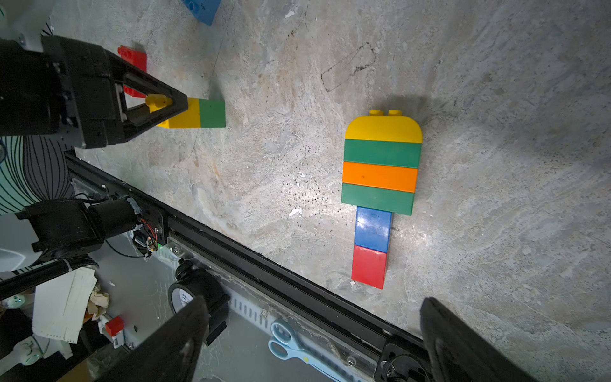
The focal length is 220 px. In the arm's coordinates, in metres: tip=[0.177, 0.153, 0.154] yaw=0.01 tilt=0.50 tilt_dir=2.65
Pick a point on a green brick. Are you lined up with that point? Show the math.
Green brick: pixel (391, 201)
Going straight down, the gripper lands at: (368, 218)
Offset right in the picture ≈ 0.018 m
Offset up in the picture ≈ 0.019 m
Picture right, in the arm's axes = (cos(yaw), sin(yaw)) = (cos(0.01), sin(0.01)) = (1.000, 0.010)
Picture up, in the arm's axes = (-sin(yaw), cos(yaw)) = (-0.010, 1.000)
Move = offset right · picture right + offset up · picture up = 0.018 · (1.000, 0.010) + 0.019 · (-0.010, 1.000) = (0.018, 0.019) m
New position = tip + move = (0.177, 0.153) + (0.018, 0.019) = (0.195, 0.172) m
Distance to move = √(0.018² + 0.019²) = 0.026 m
Lined up (within 0.02 m)? 0.026 ≥ 0.02, so no
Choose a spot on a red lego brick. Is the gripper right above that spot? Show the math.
Red lego brick: pixel (368, 260)
Going straight down, the gripper lands at: (368, 218)
Offset right in the picture ≈ 0.002 m
Offset up in the picture ≈ -0.041 m
Picture right, in the arm's axes = (cos(yaw), sin(yaw)) = (cos(0.01), sin(0.01)) = (1.000, 0.010)
Picture up, in the arm's axes = (-sin(yaw), cos(yaw)) = (-0.010, 1.000)
Move = offset right · picture right + offset up · picture up = 0.002 · (1.000, 0.010) + (-0.041) · (-0.010, 1.000) = (0.002, -0.041) m
New position = tip + move = (0.177, 0.153) + (0.002, -0.041) = (0.179, 0.112) m
Distance to move = √(0.002² + (-0.041)²) = 0.041 m
Lined up (within 0.02 m)? 0.041 ≥ 0.02, so no
